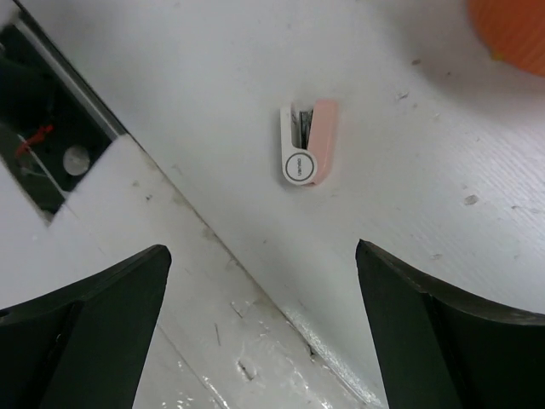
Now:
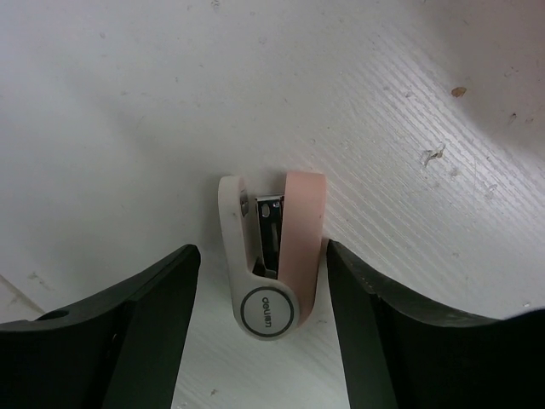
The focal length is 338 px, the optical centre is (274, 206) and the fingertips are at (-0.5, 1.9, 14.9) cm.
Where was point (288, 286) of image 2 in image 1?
[312, 154]
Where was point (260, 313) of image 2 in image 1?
[295, 167]
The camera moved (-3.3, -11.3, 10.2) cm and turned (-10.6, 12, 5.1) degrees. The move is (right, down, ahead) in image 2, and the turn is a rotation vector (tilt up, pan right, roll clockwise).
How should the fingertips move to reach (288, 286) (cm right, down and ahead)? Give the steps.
Same point in image 1: (312, 154)
Lens distortion: small
Without the rotation = (312, 154) rotated by (10.6, -12, -5.1) degrees = (233, 87)
Disparity in y = 87 − 286 = -199 px
Pixels from centre = 87 − 206 = -119 px
Depth = (focal length × move down − pixels from centre × move ahead) / disparity = (338 × (-11.3) − (-119) × 10.2) / (-199) = (-3819.4 − (-1213.8)) / (-199) = -2605.6 / (-199) = 13.1 cm
Right of the camera = (x − centre x) × depth / focal length = (288 − 274) × 13.1 / 338 = 0.5 cm
Down from the camera = (y − centre y) × depth / focal length = (286 − 206) × 13.1 / 338 = 3.1 cm
From the fingertips = (right, down, depth) − fingertips = (0.5, 3.1, 13.1) − (-0.5, 1.9, 14.9) = (1.0, 1.2, -1.8) cm
If I closed now, would that point be between the fingertips? yes
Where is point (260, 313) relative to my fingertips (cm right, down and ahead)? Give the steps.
Same point in image 1: (295, 167)
Lens distortion: small
Without the rotation = (295, 167) rotated by (10.6, -12, -5.1) degrees = (216, 102)
Disparity in y = 102 − 313 = -211 px
Pixels from centre = 102 − 206 = -104 px
Depth = (focal length × move down − pixels from centre × move ahead) / disparity = (338 × (-11.3) − (-104) × 10.2) / (-211) = (-3819.4 − (-1060.8)) / (-211) = -2758.6 / (-211) = 13.1 cm
Right of the camera = (x − centre x) × depth / focal length = (260 − 274) × 13.1 / 338 = -0.5 cm
Down from the camera = (y − centre y) × depth / focal length = (313 − 206) × 13.1 / 338 = 4.1 cm
From the fingertips = (right, down, depth) − fingertips = (-0.5, 4.1, 13.1) − (-0.5, 1.9, 14.9) = (0.0, 2.2, -1.8) cm
If I closed now, would that point be between the fingertips? maybe
